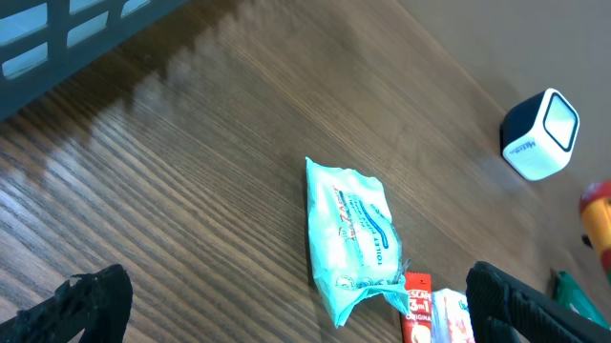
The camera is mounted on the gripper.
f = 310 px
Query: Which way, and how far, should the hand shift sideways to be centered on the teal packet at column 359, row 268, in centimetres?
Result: 3.5 to the right
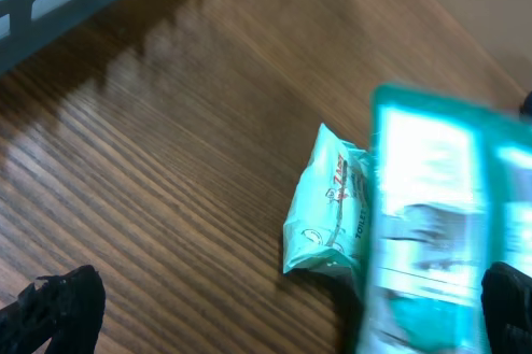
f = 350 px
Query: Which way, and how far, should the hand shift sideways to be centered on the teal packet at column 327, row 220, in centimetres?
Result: 1.6 to the right
